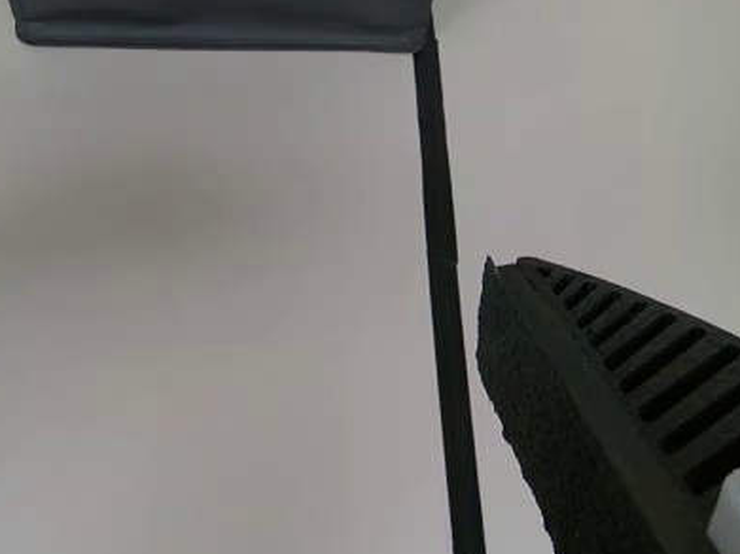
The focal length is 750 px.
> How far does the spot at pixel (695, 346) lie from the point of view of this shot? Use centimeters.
9.2
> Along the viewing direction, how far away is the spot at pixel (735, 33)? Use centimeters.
57.8
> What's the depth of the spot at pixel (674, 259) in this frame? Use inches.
19.6
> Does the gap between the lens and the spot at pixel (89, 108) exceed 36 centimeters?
Yes.
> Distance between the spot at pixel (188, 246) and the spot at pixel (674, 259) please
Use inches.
12.2
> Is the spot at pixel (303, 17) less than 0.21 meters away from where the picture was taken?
No.
